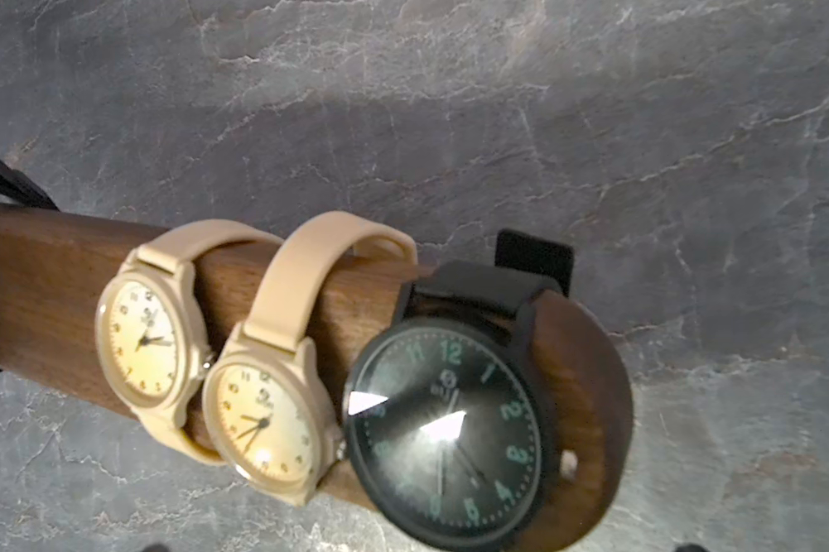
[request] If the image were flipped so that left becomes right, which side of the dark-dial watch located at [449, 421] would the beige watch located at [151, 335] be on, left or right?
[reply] Right.
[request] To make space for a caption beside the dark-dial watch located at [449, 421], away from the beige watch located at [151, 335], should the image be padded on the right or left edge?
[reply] Right.
